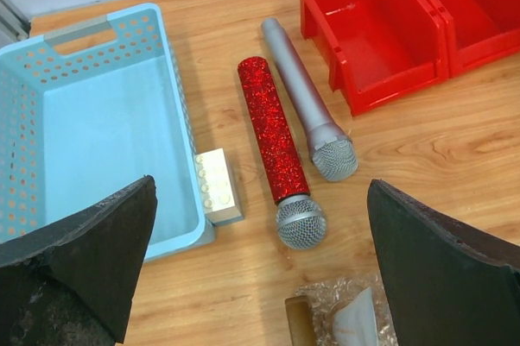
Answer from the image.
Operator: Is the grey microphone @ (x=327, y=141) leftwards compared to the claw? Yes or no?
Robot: No
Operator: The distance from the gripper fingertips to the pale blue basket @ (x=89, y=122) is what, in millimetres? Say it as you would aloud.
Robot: Four hundred seven millimetres
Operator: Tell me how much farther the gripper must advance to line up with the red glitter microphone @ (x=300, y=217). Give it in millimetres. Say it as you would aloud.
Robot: Eighty-eight millimetres
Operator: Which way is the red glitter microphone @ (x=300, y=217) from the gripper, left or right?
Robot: Right
